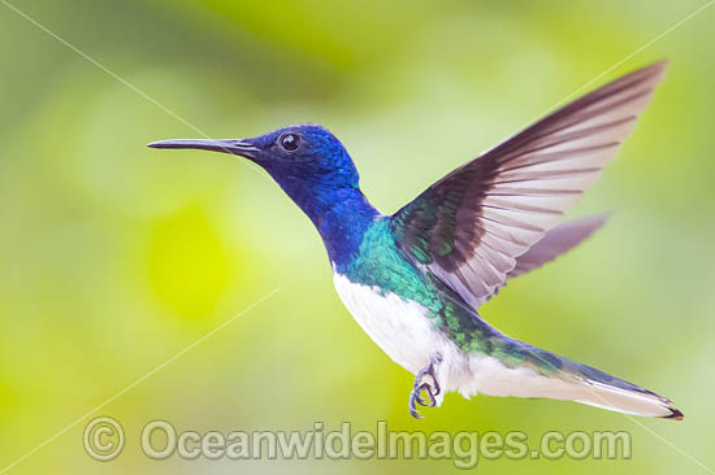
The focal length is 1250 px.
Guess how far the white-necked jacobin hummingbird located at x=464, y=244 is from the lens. Roughly 234 mm.
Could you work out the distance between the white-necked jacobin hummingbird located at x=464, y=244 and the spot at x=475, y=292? roughly 9 mm
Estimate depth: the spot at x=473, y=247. 233 mm from the camera.
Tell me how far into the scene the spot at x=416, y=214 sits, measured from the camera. Approximately 231 mm.
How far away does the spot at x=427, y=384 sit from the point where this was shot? About 224 mm from the camera.
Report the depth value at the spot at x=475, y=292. Around 235 mm.
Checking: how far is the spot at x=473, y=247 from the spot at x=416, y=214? Just about 13 mm.
